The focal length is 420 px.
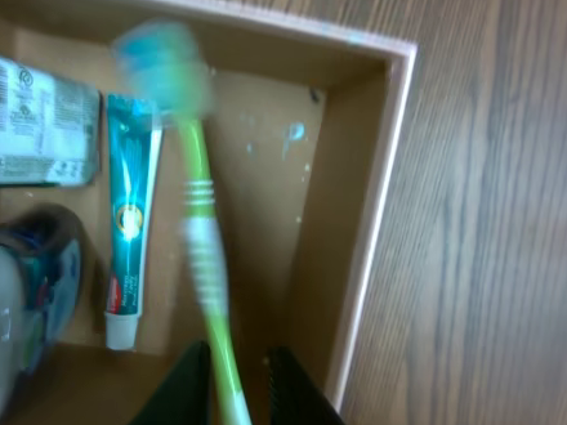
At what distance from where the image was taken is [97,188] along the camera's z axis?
240mm

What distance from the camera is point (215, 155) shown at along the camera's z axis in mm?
250

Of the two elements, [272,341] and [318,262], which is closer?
[318,262]

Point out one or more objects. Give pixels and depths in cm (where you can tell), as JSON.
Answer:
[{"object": "green plastic toothbrush", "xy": [201, 233]}, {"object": "square white cardboard box", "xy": [375, 233], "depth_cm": 17.1}]

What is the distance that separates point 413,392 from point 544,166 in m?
0.177

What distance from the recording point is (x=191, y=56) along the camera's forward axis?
219mm

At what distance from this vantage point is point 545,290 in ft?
1.017

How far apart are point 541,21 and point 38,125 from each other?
0.989 ft

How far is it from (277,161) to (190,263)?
83 millimetres

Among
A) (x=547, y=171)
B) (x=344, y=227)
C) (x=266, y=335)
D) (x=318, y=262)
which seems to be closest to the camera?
(x=344, y=227)

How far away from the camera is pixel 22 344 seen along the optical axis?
155mm

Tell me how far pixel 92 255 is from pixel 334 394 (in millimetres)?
159

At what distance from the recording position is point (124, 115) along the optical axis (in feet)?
0.752

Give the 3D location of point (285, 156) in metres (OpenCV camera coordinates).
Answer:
(0.001, -0.034, 0.258)

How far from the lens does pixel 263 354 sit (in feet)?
0.904

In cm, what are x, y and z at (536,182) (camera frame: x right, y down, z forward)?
(16.8, -2.0, 29.5)

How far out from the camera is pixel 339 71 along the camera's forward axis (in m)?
0.200

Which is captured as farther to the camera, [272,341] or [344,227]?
[272,341]
